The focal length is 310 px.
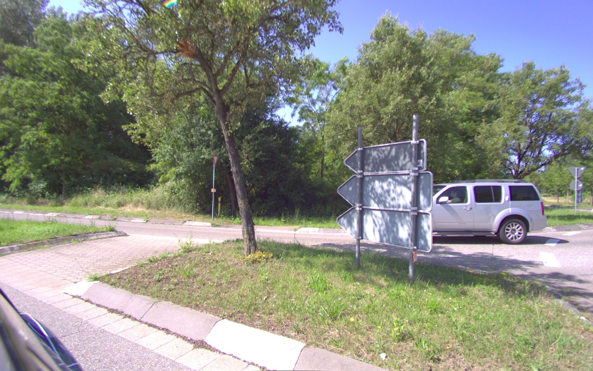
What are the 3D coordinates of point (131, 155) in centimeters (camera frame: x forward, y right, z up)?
(2691, -1404, 246)

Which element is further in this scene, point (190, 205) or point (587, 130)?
point (190, 205)

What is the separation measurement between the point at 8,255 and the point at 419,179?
27.1ft

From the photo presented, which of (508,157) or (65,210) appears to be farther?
(65,210)

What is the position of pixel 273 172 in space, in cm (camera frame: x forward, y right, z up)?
(1591, -93, 62)

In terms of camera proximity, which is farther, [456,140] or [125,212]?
[125,212]

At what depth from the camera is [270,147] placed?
1685cm

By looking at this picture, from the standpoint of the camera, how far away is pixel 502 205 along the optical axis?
28.2ft

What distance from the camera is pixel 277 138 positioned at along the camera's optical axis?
60.4 ft

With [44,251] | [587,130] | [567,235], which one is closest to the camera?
[44,251]

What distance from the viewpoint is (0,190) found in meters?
27.9

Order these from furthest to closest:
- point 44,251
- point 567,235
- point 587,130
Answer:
point 587,130, point 567,235, point 44,251

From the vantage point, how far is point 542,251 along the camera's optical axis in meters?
7.53

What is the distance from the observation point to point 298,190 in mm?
17111

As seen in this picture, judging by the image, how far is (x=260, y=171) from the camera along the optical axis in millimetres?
15072

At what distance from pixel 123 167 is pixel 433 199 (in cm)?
2557

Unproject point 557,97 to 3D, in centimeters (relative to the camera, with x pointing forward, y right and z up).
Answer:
(1449, 1252, 397)

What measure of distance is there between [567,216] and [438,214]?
7.43m

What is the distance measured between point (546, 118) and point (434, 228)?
1404 centimetres

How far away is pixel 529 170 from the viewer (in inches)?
586

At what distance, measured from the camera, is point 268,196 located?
21.3m

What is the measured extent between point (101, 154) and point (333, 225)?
1936cm

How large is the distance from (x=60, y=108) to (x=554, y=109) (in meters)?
32.7
